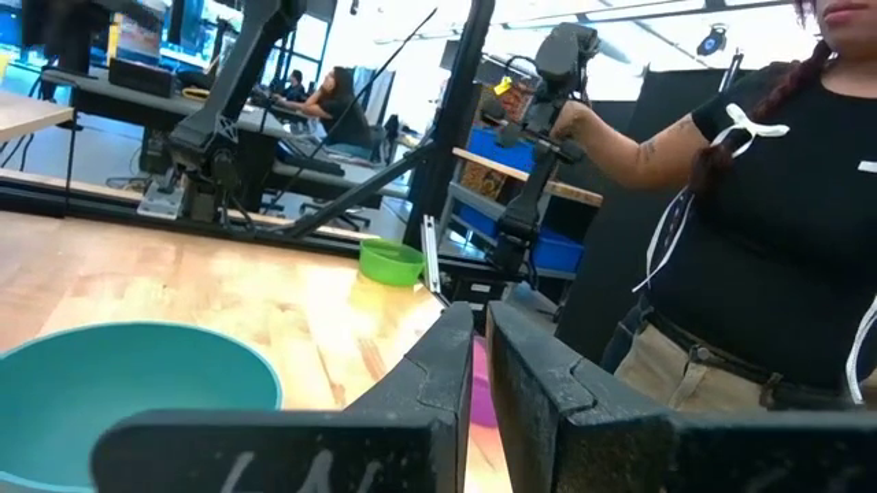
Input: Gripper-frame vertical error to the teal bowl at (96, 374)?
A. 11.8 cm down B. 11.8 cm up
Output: A
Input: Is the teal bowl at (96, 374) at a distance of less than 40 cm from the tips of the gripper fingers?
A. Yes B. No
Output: A
